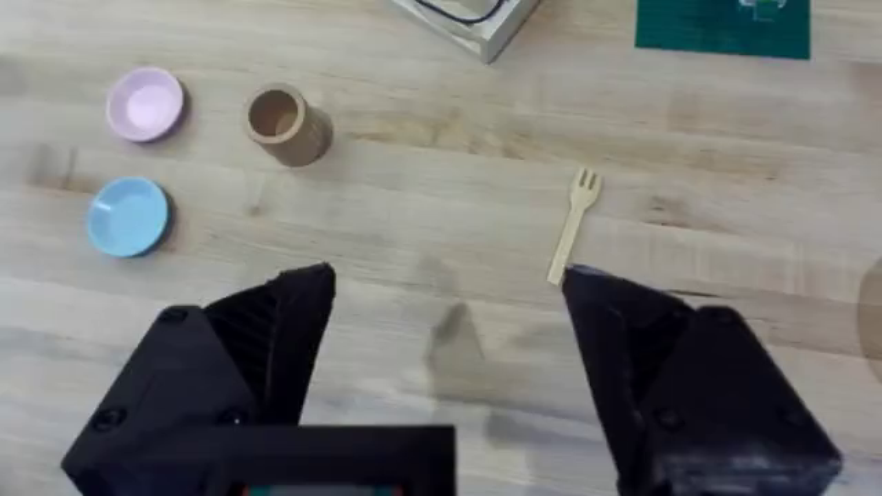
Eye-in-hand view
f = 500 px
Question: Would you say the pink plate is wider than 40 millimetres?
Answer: yes

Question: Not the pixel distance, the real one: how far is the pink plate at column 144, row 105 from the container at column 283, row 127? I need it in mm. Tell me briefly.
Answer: Around 160 millimetres.

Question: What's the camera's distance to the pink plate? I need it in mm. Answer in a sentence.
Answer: Its depth is about 510 millimetres.

